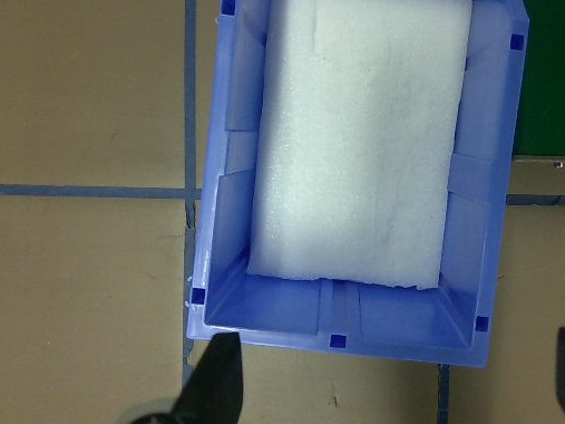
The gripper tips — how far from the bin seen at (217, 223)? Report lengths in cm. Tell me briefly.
21.5 cm from the fingertips.

